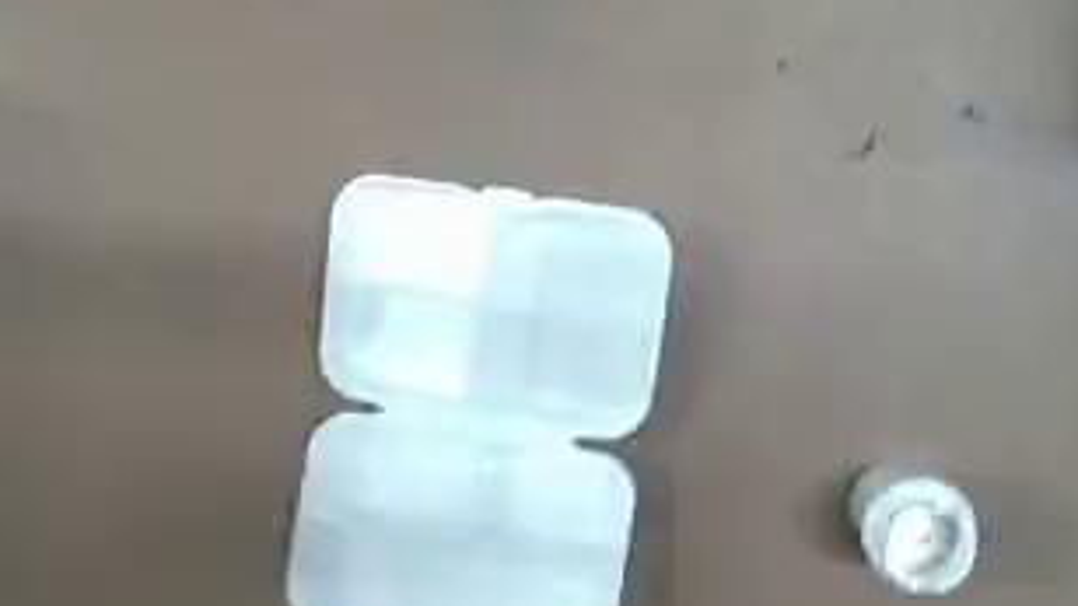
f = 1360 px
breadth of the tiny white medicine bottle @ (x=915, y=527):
38mm
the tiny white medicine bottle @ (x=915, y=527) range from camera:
404mm
